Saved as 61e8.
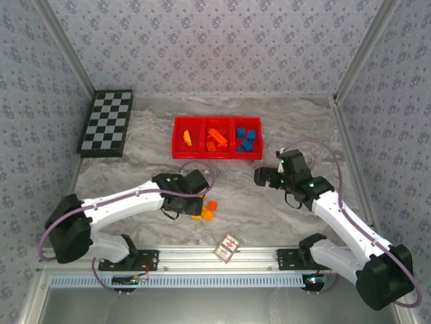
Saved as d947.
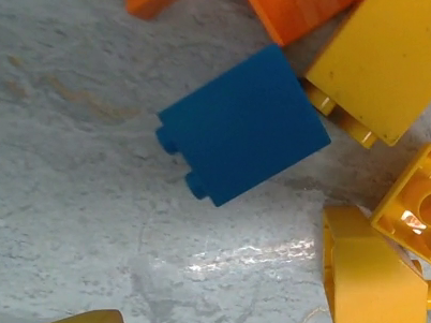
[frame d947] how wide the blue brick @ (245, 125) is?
3.8 cm
